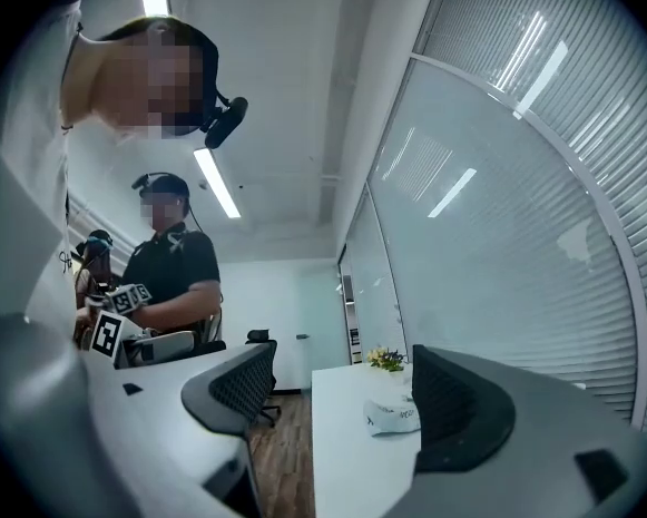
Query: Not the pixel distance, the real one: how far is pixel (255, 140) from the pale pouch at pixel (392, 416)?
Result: 2.78 m
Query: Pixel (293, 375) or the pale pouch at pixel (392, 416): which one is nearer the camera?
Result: the pale pouch at pixel (392, 416)
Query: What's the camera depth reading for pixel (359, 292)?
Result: 1.91 m
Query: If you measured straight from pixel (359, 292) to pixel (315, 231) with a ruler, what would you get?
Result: 2.04 m
